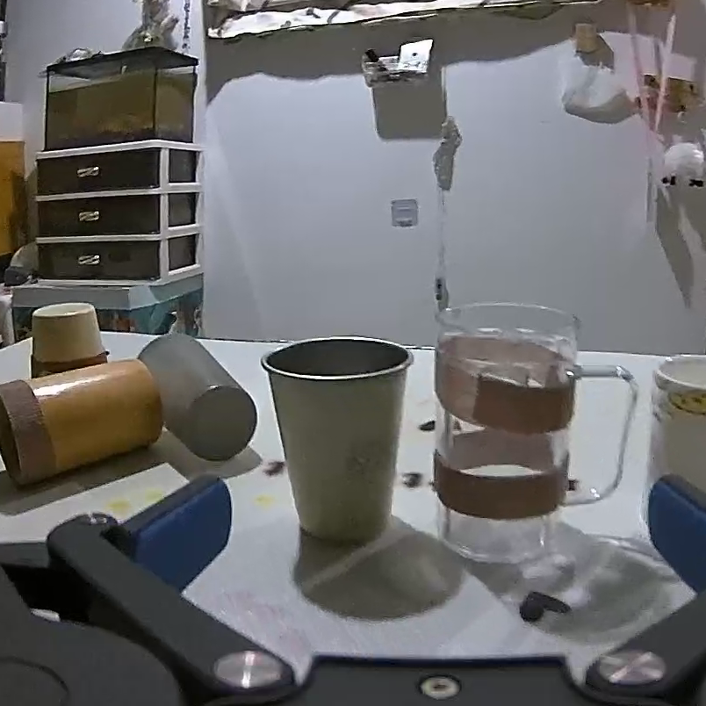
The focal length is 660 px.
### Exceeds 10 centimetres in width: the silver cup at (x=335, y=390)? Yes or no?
No.

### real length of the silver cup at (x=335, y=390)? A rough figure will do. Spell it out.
Eleven centimetres.

